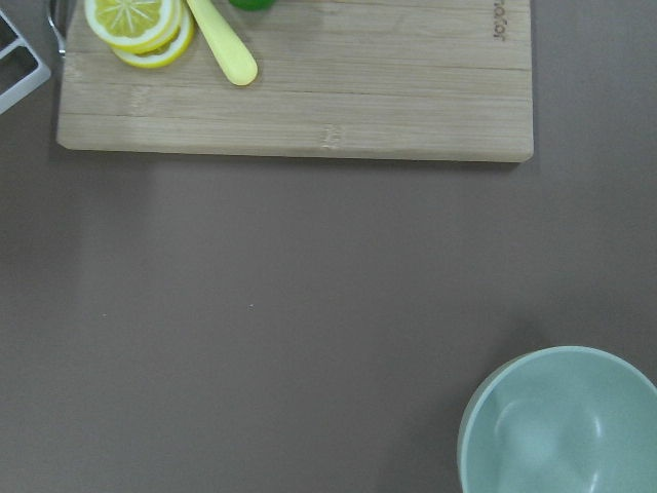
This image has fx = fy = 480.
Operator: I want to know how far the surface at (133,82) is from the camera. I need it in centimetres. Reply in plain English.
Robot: Roughly 32.8 centimeters from the viewpoint.
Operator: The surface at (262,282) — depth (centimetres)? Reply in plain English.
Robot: About 33.5 centimeters from the camera.
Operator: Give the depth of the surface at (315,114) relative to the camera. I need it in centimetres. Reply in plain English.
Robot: It's about 33.3 centimeters away.
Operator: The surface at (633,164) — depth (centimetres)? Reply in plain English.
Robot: Roughly 35.7 centimeters from the viewpoint.
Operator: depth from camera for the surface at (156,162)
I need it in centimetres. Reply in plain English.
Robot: It's 33.9 centimeters away.
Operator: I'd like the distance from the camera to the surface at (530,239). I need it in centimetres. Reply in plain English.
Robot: Approximately 34.8 centimeters.
